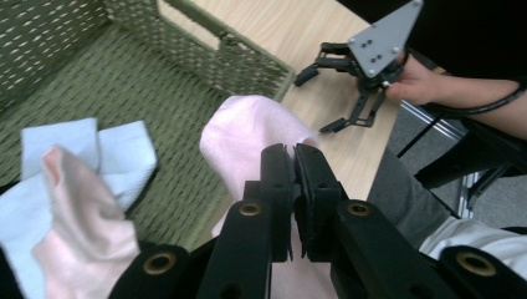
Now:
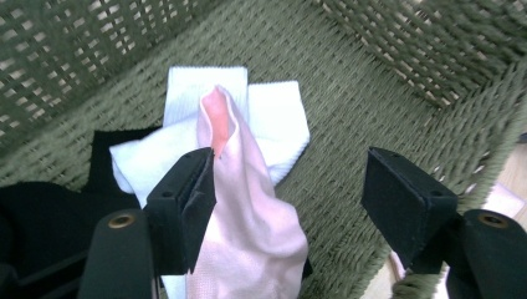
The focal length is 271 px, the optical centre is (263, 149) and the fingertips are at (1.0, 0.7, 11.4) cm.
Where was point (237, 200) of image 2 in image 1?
[71, 230]
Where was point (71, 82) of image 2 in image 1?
out of view
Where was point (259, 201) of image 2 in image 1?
[97, 225]
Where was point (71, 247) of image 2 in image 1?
out of view
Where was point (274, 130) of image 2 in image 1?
[124, 164]
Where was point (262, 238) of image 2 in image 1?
[98, 251]
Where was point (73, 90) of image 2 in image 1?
out of view
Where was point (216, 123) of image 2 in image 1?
[55, 175]
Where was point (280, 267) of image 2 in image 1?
[122, 266]
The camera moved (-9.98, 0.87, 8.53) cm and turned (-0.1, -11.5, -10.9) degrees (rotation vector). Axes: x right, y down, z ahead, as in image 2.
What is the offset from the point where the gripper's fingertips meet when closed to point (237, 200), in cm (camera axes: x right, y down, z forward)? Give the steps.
Same point in image 1: (71, 230)
Lens distortion: small
With the camera's turn undone = (71, 230) rotated by (0.1, 11.5, 10.9) degrees = (133, 192)
Disparity in x = 133 - 237 = -104 px
Pixels from centre = 133 - 263 = -130 px
Depth = (focal length × move right - pixels from centre × move ahead) / disparity = (271 × (-9.98) - (-130) × 8.53) / (-104) = (-2704.58 - (-1108.9)) / (-104) = -1595.68 / (-104) = 15.3 cm
Right of the camera = (x - centre x) × depth / focal length = (237 - 263) × 15.3 / 271 = -1.5 cm
Down from the camera = (y - centre y) × depth / focal length = (200 - 149) × 15.3 / 271 = 2.9 cm
From the fingertips = (right, down, depth) - fingertips = (-1.5, 2.9, 15.3) - (1.0, 0.7, 11.4) = (-2.5, 2.2, 3.9) cm
Between the fingers? no
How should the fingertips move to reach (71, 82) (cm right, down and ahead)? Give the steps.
Same point in image 1: out of view, so can't triangulate
Estimated depth ≈ 21.5 cm
Right of the camera ≈ -15.5 cm
Down from the camera ≈ -5.4 cm
From the fingertips = (right, down, depth) - fingertips = (-15.5, -5.4, 21.5) - (1.0, 0.7, 11.4) = (-16.5, -6.1, 10.1) cm
Between the fingers? no
